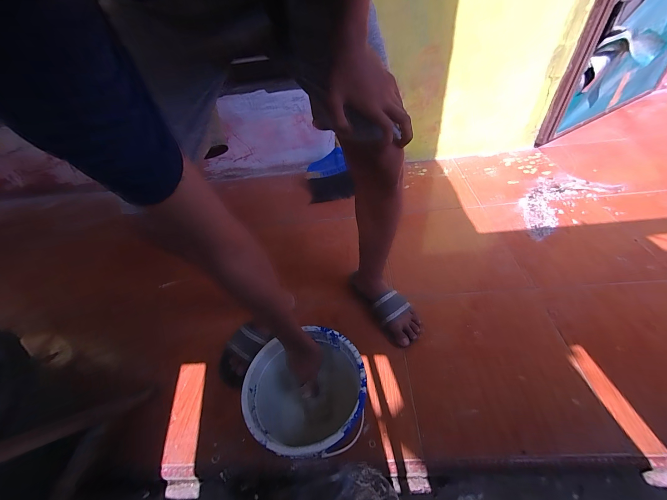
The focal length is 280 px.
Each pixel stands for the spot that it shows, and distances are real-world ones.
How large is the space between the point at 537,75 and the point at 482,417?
1370mm

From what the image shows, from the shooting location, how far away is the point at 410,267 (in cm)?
94.7

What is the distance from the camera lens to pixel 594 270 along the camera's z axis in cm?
87.4

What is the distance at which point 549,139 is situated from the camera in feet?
4.52

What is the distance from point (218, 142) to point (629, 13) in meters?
1.68

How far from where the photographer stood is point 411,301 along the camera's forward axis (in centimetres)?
85.0

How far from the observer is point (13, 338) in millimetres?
642

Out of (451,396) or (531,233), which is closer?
(451,396)

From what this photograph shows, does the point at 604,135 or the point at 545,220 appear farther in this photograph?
the point at 604,135

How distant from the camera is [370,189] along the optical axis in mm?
534

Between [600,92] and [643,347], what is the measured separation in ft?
4.39

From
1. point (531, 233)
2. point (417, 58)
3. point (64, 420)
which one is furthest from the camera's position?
point (417, 58)

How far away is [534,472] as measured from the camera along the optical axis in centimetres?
59.6

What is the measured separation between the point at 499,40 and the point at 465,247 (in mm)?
844

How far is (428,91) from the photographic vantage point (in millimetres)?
1204

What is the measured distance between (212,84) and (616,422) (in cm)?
102.6

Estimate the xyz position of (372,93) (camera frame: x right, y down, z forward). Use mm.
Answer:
(56, -223, 402)

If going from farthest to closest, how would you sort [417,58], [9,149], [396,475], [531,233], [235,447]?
[9,149] → [417,58] → [531,233] → [235,447] → [396,475]

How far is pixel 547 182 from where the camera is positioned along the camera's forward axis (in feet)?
3.94

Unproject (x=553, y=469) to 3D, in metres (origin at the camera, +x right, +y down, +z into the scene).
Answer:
(0.466, 0.464, 0.595)

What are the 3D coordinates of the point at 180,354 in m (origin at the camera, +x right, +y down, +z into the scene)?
(-1.037, 0.708, 1.903)

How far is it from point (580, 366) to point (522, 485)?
0.997 ft

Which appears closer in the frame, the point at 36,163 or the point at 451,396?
the point at 451,396
